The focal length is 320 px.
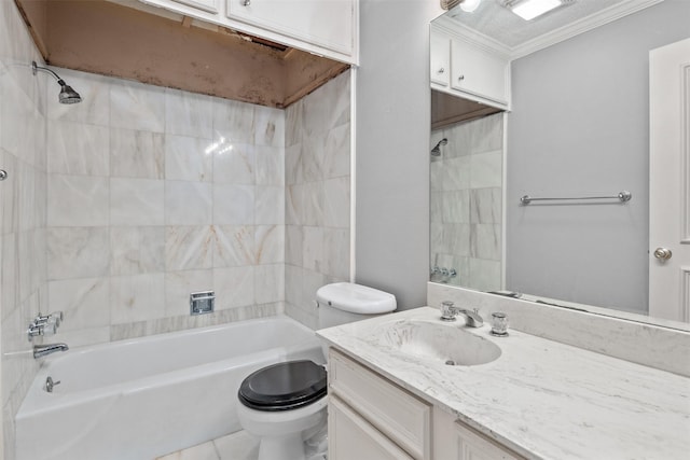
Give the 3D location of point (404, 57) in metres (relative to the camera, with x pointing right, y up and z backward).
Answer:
(0.28, 0.81, -1.53)

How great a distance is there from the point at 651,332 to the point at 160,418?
1904 millimetres

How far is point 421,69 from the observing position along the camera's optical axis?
146 centimetres

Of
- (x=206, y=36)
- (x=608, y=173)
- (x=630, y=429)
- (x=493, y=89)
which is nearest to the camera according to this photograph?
(x=630, y=429)

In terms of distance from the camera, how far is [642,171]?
843 mm

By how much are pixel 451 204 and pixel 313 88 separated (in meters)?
1.35

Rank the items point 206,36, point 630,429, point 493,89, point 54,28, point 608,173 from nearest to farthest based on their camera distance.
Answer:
point 630,429 < point 608,173 < point 493,89 < point 54,28 < point 206,36

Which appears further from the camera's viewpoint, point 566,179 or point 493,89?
point 493,89

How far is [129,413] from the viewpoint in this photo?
1470 mm

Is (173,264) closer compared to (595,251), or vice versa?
(595,251)

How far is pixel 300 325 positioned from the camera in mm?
2352

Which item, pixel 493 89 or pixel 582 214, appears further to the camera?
pixel 493 89

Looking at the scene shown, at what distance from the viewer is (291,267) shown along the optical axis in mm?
2506

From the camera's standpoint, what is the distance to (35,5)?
1.58m

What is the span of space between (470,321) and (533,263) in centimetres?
29

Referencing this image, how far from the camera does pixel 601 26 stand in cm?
92

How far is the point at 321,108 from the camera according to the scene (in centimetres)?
212

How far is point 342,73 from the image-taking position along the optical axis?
1904mm

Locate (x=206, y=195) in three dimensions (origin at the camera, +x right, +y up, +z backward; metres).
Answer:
(-0.97, 0.24, -2.29)

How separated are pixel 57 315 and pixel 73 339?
14.6 inches

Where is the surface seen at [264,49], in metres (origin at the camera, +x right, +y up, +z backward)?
(-0.61, 1.38, -2.47)

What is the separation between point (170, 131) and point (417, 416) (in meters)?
2.22

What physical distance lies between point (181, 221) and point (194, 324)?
0.73 metres
